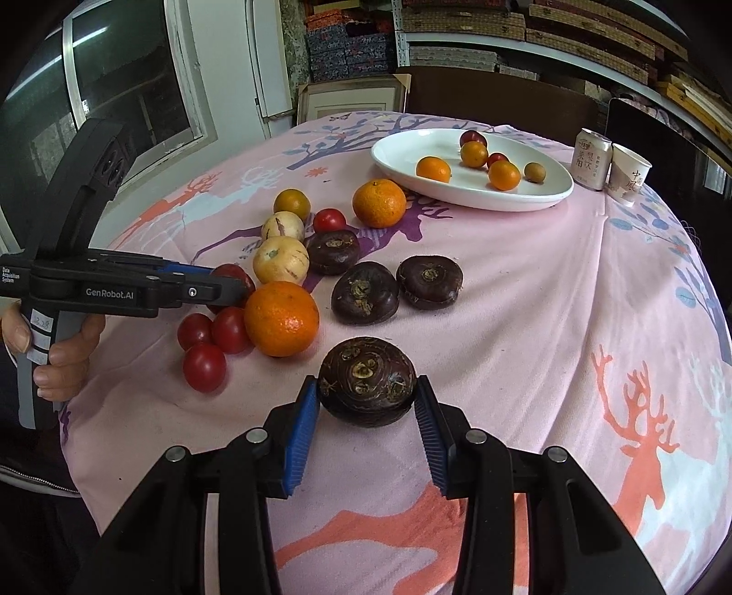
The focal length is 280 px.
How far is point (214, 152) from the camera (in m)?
1.079
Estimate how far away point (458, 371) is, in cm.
14.9
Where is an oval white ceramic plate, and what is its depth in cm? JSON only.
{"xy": [397, 154], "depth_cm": 34.1}
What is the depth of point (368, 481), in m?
0.114
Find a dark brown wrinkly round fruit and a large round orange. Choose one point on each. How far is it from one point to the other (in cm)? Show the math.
Dark brown wrinkly round fruit: at (367, 379), depth ≈ 11.0 cm
Large round orange: at (280, 312), depth ≈ 14.8 cm
Difference across the image ≈ 5.4 cm
Depth difference = 14.8 − 11.0 = 3.8 cm
Straight-line distance = √(difference across the image² + depth difference²) = √(5.4² + 3.8²) = 6.6 cm
